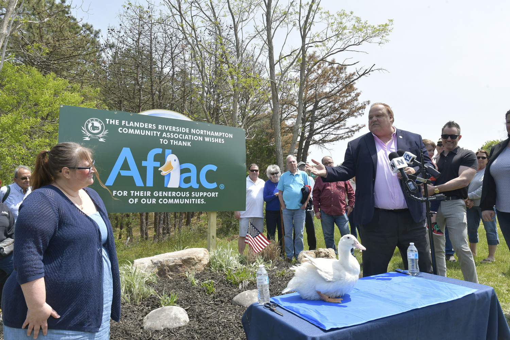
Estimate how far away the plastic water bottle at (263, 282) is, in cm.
203.1
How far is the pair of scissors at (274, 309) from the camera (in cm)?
185.8
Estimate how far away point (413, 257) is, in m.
2.562
